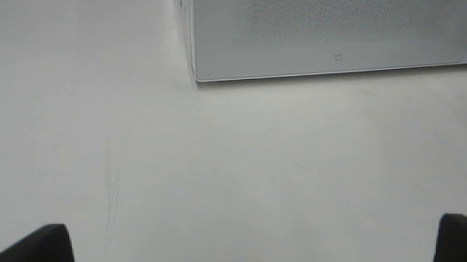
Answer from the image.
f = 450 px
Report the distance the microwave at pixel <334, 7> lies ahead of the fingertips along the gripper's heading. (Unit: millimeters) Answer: 409 millimeters.
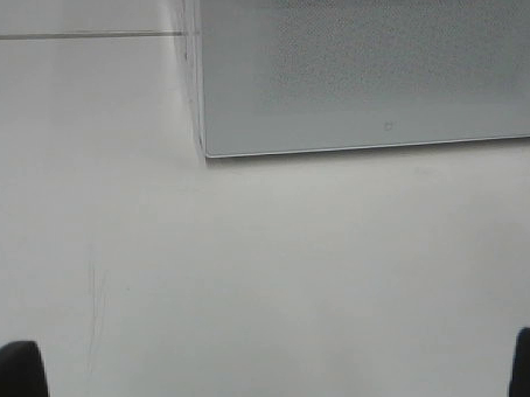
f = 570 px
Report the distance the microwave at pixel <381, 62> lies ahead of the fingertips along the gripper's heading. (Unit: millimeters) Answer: 408 millimeters.
